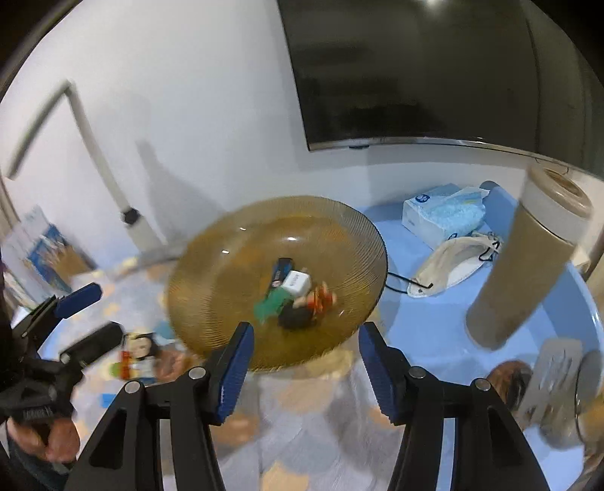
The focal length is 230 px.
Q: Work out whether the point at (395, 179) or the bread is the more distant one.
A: I can't see the bread here.
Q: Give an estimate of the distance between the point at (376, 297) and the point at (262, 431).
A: approximately 18.3 centimetres
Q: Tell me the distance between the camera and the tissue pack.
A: approximately 31.3 centimetres
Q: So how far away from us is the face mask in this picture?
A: approximately 27.5 centimetres
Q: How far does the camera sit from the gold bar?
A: I can't see the gold bar here.
